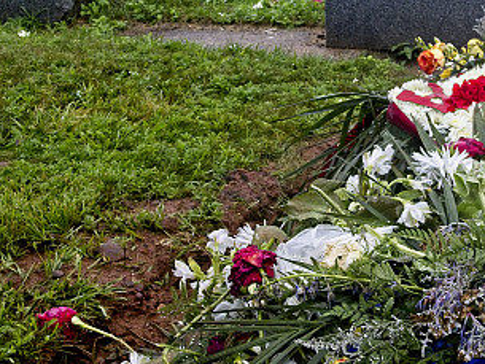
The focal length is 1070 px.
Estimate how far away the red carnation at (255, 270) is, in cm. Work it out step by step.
Opposite edges: (245, 246), (245, 292)
True size ≈ 10.2 cm
Apparent size = 292 - 246 = 46 px
Distance from the camera = focal length × true size / apparent size = 1070 × 10.2 / 46 = 237.3 cm
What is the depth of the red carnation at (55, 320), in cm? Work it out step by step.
Opposite edges: (38, 315), (76, 315)
True size ≈ 9.9 cm
Apparent size = 76 - 38 = 38 px
Distance from the camera = focal length × true size / apparent size = 1070 × 9.9 / 38 = 278.8 cm
